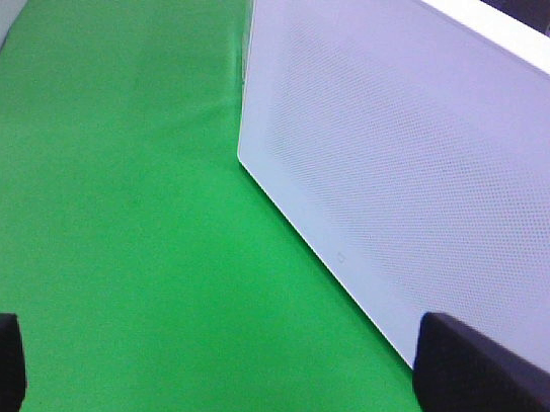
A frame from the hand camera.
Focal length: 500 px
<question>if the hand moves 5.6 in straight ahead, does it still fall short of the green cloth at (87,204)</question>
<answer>yes</answer>
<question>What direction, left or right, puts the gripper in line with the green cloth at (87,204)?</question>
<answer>left</answer>
